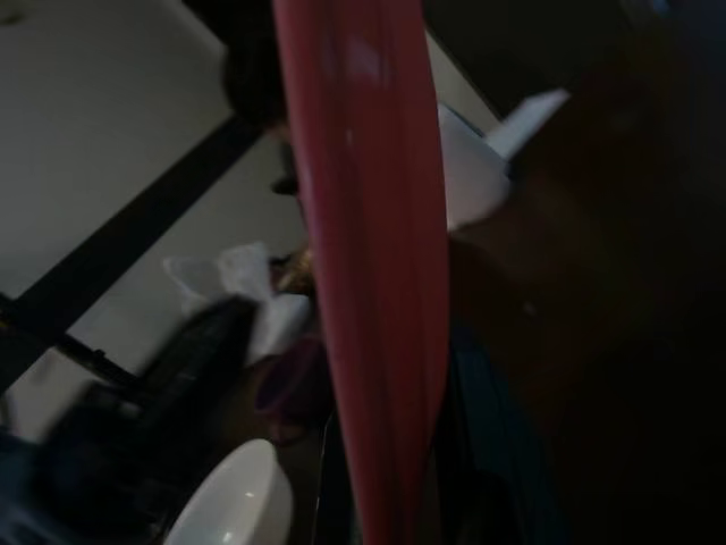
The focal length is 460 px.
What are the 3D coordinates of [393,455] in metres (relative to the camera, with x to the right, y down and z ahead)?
(0.004, 0.025, 0.061)

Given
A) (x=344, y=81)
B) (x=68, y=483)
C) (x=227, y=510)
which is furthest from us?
(x=227, y=510)

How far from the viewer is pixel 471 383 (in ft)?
0.24

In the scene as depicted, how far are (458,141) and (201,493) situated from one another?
43.7 centimetres

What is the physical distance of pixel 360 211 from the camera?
6.2 centimetres

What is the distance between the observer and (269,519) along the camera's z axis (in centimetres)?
33.9

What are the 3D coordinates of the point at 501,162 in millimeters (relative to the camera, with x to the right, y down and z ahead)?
(151, -114, 504)

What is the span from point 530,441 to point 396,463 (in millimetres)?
21

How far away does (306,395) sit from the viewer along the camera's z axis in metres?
0.42

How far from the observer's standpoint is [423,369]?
6.7 centimetres

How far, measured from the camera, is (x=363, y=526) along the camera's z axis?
2.43 inches

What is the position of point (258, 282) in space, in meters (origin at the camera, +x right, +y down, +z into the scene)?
(-0.168, 0.025, 0.718)

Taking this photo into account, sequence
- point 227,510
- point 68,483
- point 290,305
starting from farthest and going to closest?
point 290,305
point 227,510
point 68,483

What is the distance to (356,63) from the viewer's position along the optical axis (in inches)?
2.45

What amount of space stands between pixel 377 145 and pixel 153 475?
0.17m

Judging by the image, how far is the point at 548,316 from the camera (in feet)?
1.05

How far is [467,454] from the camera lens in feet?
0.21

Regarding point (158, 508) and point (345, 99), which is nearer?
point (345, 99)

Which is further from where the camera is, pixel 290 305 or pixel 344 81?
pixel 290 305

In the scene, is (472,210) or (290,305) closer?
(472,210)

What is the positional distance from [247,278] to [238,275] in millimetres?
18

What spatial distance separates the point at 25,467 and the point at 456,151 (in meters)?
0.44
